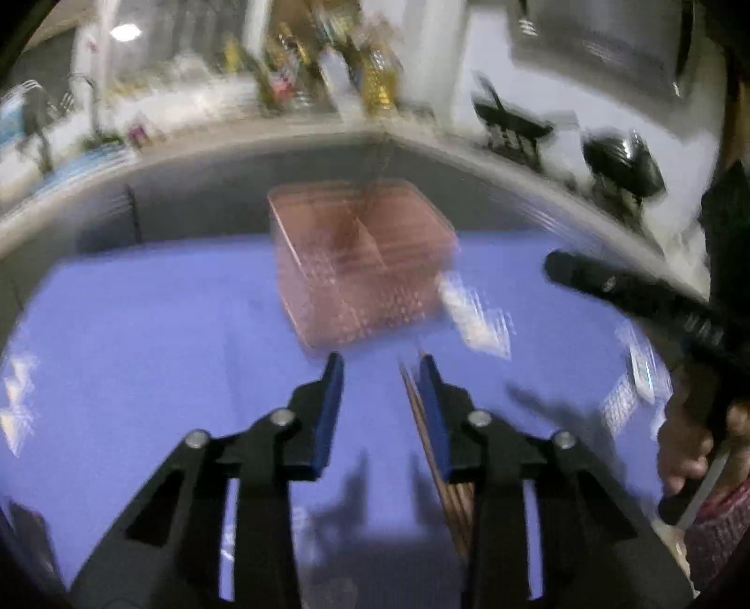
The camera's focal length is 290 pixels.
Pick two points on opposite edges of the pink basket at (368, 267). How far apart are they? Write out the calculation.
True size ~ 14.3 cm
Edges: (358, 186), (375, 330)
Size in pixels = sqrt((375 - 358)**2 + (330 - 186)**2) = 145 px
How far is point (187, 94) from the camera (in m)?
0.655
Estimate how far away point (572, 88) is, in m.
0.710
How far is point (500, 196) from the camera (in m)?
0.666
